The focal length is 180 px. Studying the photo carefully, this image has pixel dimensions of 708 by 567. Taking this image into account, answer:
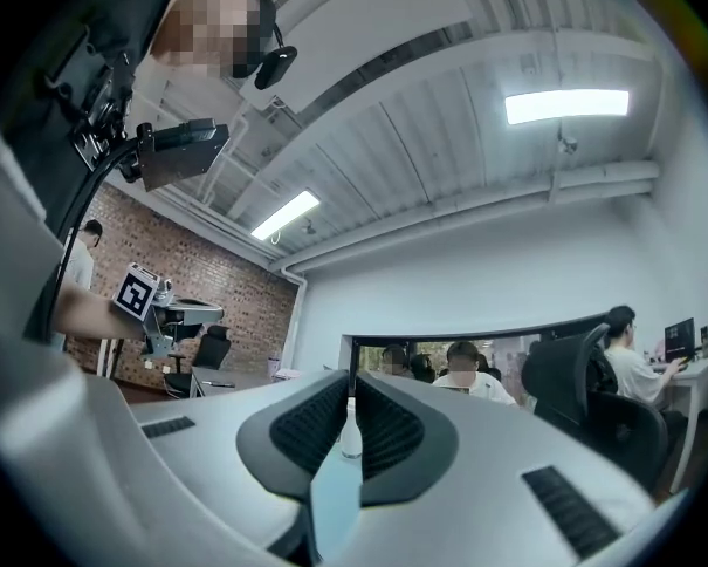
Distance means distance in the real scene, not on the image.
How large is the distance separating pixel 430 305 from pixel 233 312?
271.9 centimetres

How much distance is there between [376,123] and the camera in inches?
46.41

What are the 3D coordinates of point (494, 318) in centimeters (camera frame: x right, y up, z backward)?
(139.3, -35.1, -146.1)

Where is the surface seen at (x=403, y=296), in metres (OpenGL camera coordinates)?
(0.608, -0.168, -2.127)

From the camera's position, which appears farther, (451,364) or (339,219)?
(339,219)

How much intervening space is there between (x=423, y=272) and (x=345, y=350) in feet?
4.831

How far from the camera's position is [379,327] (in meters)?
2.169

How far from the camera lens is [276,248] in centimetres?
260.8

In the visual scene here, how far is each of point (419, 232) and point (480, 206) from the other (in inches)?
25.37

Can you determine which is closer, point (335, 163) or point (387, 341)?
point (335, 163)

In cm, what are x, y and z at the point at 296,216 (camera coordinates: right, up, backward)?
(-56.9, 66.5, -163.2)

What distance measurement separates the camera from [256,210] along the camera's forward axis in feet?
7.201

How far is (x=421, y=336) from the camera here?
73.01 inches

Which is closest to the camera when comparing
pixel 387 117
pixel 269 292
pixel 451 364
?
pixel 451 364

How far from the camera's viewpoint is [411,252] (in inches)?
88.76

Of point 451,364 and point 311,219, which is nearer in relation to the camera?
point 451,364

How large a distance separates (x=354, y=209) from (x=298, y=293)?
168.7 centimetres

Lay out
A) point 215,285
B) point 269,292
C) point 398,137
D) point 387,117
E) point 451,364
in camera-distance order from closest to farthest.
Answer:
point 451,364 → point 387,117 → point 398,137 → point 215,285 → point 269,292

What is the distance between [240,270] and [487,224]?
11.587 feet

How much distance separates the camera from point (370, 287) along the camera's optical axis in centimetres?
245.8

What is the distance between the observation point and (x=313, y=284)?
3.217m

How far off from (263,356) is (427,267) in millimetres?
2809

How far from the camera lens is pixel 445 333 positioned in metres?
1.709
